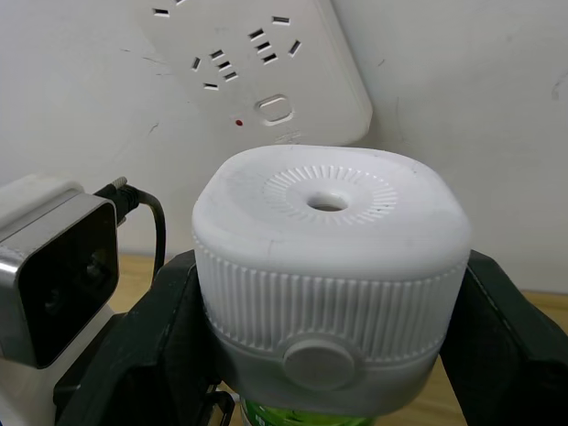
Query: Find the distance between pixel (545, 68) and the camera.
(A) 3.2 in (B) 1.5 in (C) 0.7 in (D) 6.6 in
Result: D
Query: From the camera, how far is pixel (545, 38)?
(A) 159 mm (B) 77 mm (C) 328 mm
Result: A
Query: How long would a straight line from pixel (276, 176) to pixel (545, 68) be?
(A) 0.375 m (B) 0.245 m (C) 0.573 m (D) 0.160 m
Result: D
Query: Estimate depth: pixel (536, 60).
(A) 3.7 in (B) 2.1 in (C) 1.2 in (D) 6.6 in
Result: D
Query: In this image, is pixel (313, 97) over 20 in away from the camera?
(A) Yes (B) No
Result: B
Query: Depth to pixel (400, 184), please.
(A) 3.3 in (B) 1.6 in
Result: A
